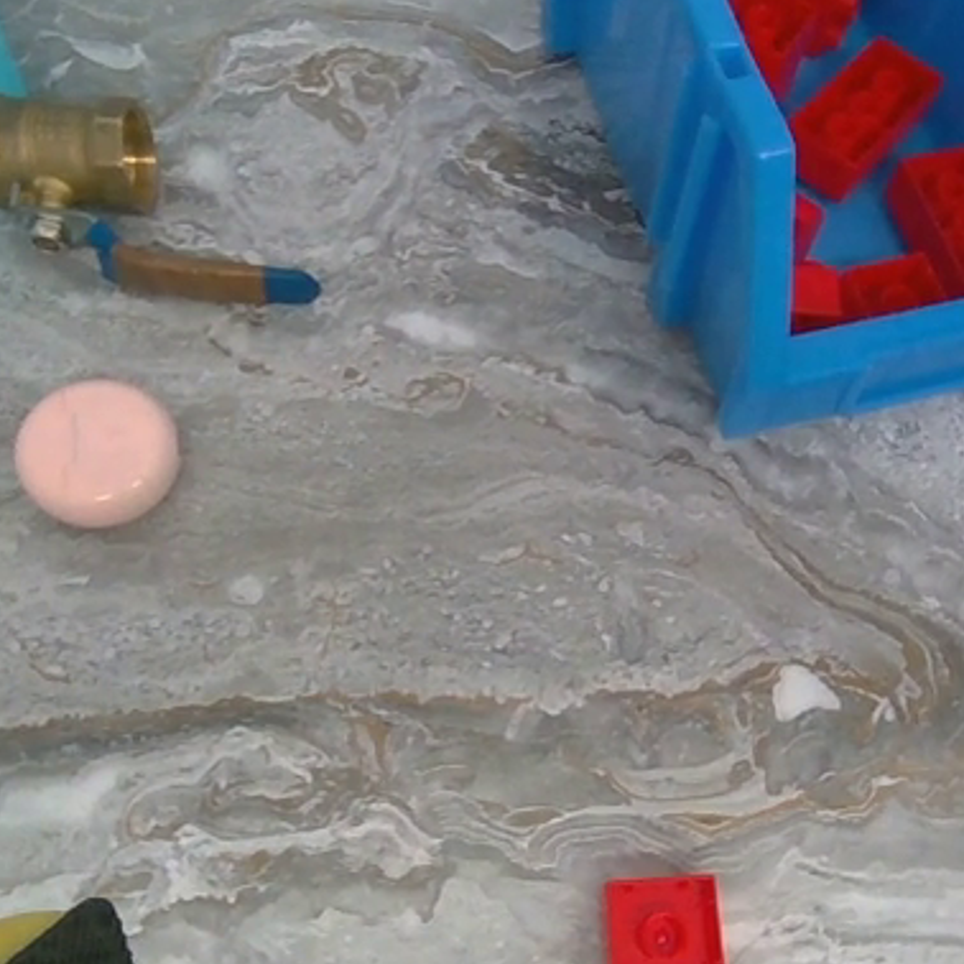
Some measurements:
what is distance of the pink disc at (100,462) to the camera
approx. 30.9 centimeters
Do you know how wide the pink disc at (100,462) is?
approx. 4.8 centimeters
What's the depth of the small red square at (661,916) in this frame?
approx. 28.1 centimeters
